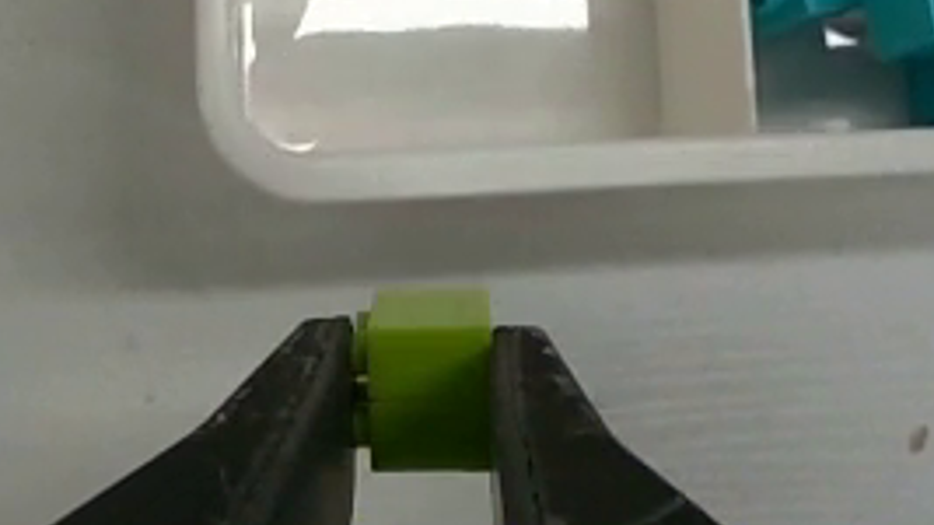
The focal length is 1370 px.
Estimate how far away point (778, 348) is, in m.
0.270
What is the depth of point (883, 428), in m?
0.275
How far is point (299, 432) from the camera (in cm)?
10.9
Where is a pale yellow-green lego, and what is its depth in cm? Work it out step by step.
Location: (428, 376)
Edges: (423, 288), (423, 470)
Apparent size = 470 - 288 = 182 px
Physical size ≈ 2.0 cm
Distance = focal length · physical size / apparent size = 1370 · 2.0 / 182 = 15.1 cm
